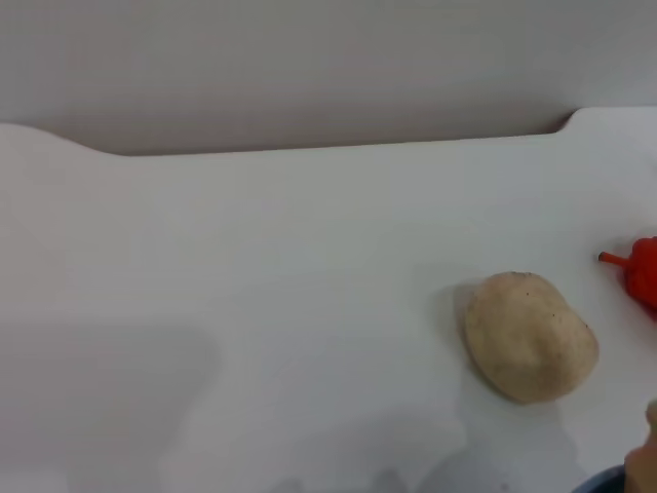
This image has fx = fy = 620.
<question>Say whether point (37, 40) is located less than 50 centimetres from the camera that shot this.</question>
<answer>Yes</answer>
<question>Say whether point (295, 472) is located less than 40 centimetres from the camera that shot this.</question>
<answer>Yes</answer>
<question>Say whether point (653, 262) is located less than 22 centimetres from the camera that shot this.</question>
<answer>No</answer>
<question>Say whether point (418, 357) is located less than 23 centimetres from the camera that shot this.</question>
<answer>No</answer>
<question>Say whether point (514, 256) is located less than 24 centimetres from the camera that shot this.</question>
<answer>No</answer>
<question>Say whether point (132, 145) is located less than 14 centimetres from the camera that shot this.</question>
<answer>No</answer>
